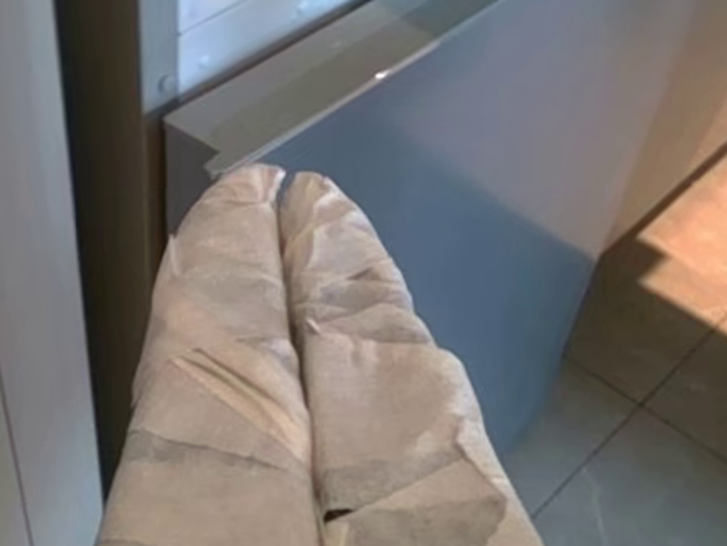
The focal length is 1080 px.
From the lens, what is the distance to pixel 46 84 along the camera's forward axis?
515 millimetres

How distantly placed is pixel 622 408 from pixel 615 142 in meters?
0.547

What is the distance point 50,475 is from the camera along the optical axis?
716mm

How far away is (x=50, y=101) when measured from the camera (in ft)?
1.716

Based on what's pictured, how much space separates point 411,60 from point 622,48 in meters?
0.332

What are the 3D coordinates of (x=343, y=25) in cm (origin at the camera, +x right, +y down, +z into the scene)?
(-1.4, -14.9, 65.6)

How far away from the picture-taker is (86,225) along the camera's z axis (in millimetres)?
635

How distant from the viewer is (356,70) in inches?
24.55

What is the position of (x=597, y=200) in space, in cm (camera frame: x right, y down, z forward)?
(22.0, -7.0, 109.4)

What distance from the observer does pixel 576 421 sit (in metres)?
1.466

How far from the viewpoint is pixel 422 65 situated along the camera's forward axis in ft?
2.141

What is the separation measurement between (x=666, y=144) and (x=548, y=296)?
450mm

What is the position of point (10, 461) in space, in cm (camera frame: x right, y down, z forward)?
(-22.7, 12.1, 66.7)

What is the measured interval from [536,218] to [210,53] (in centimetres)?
45.5

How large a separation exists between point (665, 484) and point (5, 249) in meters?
1.058

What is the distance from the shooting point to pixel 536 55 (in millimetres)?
775

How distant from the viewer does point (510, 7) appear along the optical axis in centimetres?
70.5

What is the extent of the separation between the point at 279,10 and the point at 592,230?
601 mm
